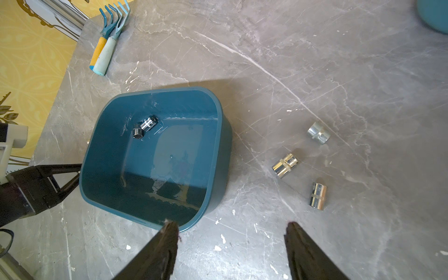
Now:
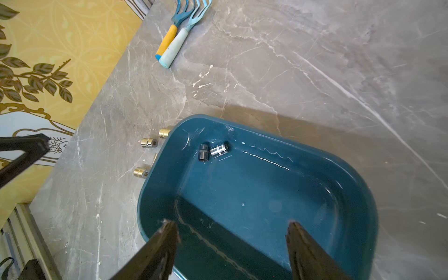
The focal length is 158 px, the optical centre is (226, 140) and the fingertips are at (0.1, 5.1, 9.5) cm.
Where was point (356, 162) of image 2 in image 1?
[239, 96]
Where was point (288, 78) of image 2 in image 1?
[193, 52]
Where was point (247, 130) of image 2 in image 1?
[158, 92]
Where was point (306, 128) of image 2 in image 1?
[208, 85]
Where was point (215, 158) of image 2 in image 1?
[147, 132]
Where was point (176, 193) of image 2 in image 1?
[121, 170]
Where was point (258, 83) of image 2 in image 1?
[173, 63]
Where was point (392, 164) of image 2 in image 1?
[261, 89]
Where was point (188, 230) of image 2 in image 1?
[138, 194]
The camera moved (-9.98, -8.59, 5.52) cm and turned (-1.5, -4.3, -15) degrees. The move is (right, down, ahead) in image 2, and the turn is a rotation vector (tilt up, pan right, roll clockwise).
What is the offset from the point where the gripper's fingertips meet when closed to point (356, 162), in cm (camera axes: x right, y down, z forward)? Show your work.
Same point in image 1: (239, 96)
Lens distortion: small
With the camera's turn undone = (239, 96) rotated by (1.5, 4.3, 15) degrees = (263, 98)
Disparity in x = 263 - 356 = -93 px
Pixels from centre = 263 - 226 = 37 px
Depth = (focal length * move right - pixels from centre * move ahead) / disparity = (158 * (-9.98) - 37 * 5.52) / (-93) = (-1576.84 - 204.24) / (-93) = -1781.08 / (-93) = 19.2 cm
Right of the camera: about 15.9 cm
Down from the camera: about 2.5 cm
Offset = (right, down, depth) - fingertips = (15.9, 2.5, 19.2) - (0.1, 5.1, 9.5) = (15.8, -2.6, 9.7) cm
Is that point where the fingertips would close? no
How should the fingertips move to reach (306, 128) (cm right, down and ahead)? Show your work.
Same point in image 1: (208, 85)
Lens distortion: small
With the camera's turn undone = (208, 85) rotated by (1.5, 4.3, 15) degrees = (235, 79)
Disparity in x = 235 - 306 = -71 px
Pixels from centre = 235 - 226 = 9 px
Depth = (focal length * move right - pixels from centre * move ahead) / disparity = (158 * (-9.98) - 9 * 5.52) / (-71) = (-1576.84 - 49.68) / (-71) = -1626.52 / (-71) = 22.9 cm
Right of the camera = (x - centre x) * depth / focal length = (306 - 226) * 22.9 / 158 = 11.6 cm
Down from the camera = (y - centre y) * depth / focal length = (128 - 140) * 22.9 / 158 = -1.7 cm
Offset = (right, down, depth) - fingertips = (11.6, -1.7, 22.9) - (0.1, 5.1, 9.5) = (11.5, -6.8, 13.4) cm
Is that point where the fingertips would close? no
